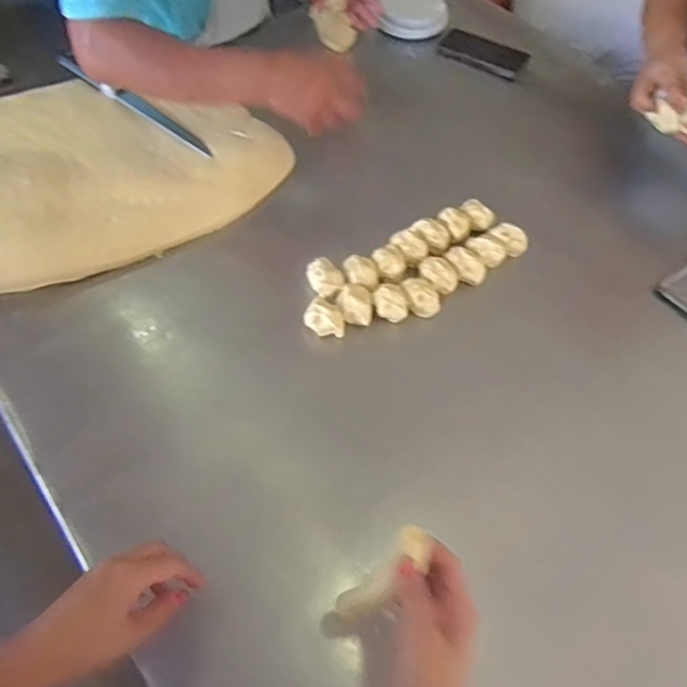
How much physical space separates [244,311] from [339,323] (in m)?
0.132

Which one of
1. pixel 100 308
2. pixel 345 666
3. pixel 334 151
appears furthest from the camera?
pixel 334 151

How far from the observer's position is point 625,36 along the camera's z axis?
50.41 inches

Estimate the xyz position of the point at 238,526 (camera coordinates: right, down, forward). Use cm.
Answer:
(-11.2, 19.6, 60.6)

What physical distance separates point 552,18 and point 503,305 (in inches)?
36.33

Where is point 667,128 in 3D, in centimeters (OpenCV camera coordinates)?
(48.4, -32.1, 84.4)

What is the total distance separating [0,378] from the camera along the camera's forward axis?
661 mm

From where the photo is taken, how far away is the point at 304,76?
0.744m

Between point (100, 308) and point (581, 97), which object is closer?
point (100, 308)

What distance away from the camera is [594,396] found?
28.56 inches

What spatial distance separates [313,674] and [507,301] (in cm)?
50.6

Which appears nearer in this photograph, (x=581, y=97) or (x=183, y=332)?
(x=183, y=332)

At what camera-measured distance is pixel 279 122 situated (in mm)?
899

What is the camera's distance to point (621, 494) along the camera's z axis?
66.3 centimetres

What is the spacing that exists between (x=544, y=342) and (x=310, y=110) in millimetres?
437

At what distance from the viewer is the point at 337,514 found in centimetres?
61.9

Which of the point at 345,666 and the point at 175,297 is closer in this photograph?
the point at 345,666

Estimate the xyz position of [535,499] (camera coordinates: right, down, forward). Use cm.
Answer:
(23.2, 18.9, 68.5)

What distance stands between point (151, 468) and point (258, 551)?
14.9 cm

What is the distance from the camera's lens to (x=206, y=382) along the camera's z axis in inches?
27.07

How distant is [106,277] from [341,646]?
54.2 cm

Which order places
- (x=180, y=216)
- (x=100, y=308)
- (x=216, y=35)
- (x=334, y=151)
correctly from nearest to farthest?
(x=100, y=308), (x=180, y=216), (x=334, y=151), (x=216, y=35)

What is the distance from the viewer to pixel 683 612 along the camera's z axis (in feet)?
1.902
